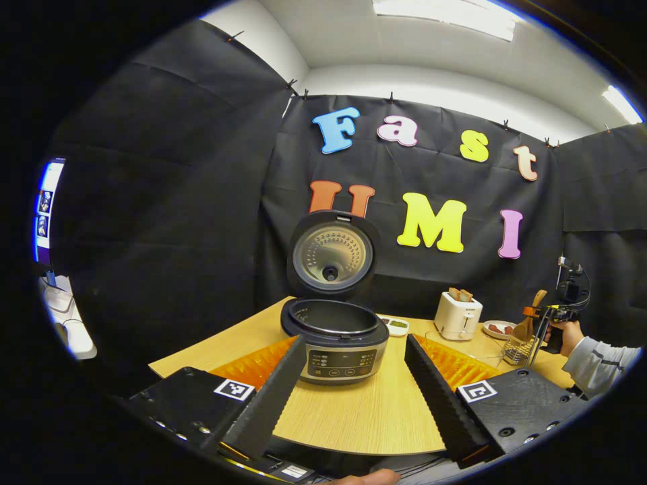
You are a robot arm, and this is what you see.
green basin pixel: Can't see any green basin
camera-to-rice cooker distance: 14.3 inches
